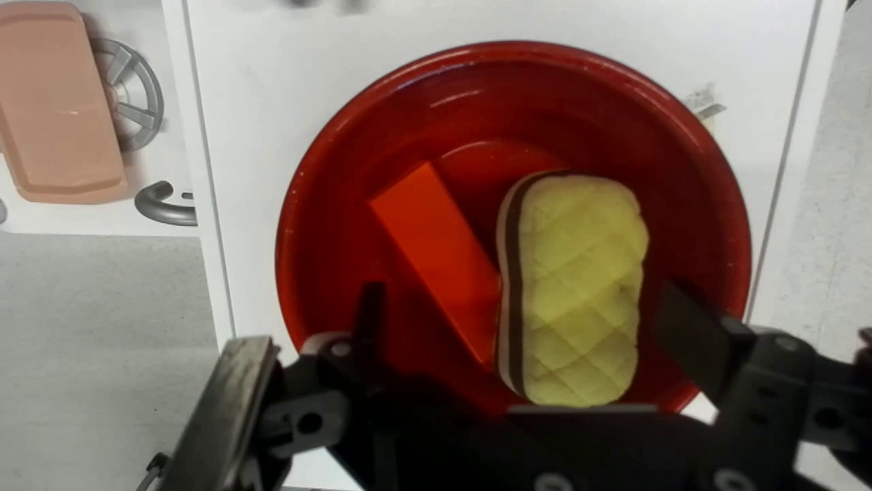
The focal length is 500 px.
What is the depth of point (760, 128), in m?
0.193
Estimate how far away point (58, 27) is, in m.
0.558
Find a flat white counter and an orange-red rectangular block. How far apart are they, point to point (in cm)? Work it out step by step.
Flat white counter: at (74, 222), depth ≈ 65.7 cm
Orange-red rectangular block: at (436, 255), depth ≈ 20.1 cm
Gap in the image plane ≈ 47.5 cm
Depth gap = 65.7 - 20.1 = 45.6 cm
Straight-line distance = √(gap in the image plane² + depth gap²) = √(47.5² + 45.6²) = 65.8 cm
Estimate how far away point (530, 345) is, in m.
0.169
